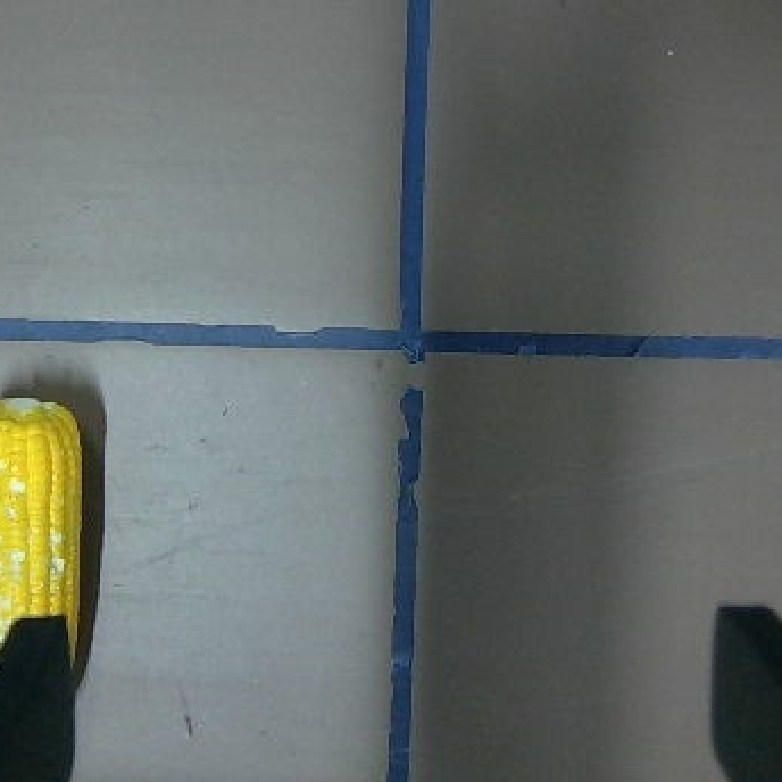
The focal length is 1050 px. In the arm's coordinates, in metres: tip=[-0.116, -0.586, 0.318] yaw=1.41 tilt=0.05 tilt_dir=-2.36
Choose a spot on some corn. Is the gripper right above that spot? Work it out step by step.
Corn: at (26, 460)
Spot straight below the gripper: (362, 323)
Gap right in the image ≈ -0.145 m
Gap up in the image ≈ -0.051 m
Image right, in the arm's axes = (cos(yaw), sin(yaw)) = (cos(1.41), sin(1.41)) = (0.160, 0.987)
Image up, in the arm's axes = (-sin(yaw), cos(yaw)) = (-0.987, 0.160)
Move = gap right × image right + gap up × image up = -0.145 × (0.160, 0.987) + (-0.051) × (-0.987, 0.160) = (0.027, -0.151) m
Goal = tip + move = (-0.116, -0.586) + (0.027, -0.151) = (-0.089, -0.737) m
Distance to move = √(0.027² + (-0.151)²) = 0.153 m
Lined up (within 0.02 m)? 0.153 ≥ 0.02, so no
